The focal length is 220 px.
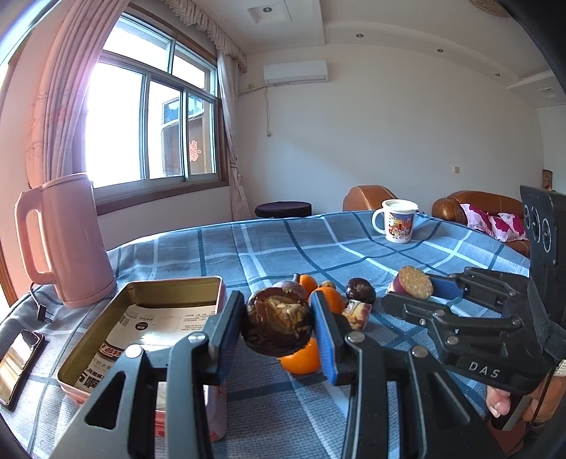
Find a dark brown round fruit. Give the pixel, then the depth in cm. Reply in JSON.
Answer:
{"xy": [279, 323], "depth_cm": 9.6}

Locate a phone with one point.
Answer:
(18,363)

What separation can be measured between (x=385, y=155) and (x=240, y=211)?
1.89m

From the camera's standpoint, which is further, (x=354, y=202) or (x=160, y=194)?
(x=354, y=202)

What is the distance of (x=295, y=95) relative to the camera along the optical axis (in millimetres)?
2329

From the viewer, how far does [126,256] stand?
39.2cm

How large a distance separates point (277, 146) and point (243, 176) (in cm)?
58.0

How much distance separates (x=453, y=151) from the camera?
2.09 m

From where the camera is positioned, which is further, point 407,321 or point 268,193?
point 268,193

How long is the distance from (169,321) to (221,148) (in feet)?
7.82

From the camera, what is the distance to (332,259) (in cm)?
42.7

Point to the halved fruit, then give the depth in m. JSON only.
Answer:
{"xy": [416, 280], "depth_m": 0.142}

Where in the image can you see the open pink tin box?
[88,357]

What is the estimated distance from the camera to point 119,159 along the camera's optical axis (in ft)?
3.47

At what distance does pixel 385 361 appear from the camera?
0.06 meters

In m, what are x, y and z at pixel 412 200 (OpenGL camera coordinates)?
(1.633, 0.385, -2.374)

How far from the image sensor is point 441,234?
455mm

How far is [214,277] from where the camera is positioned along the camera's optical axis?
267 millimetres

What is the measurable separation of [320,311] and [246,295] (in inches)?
9.10

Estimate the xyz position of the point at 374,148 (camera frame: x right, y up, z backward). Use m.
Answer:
(1.105, 0.982, -2.320)

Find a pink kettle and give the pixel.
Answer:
[70,240]
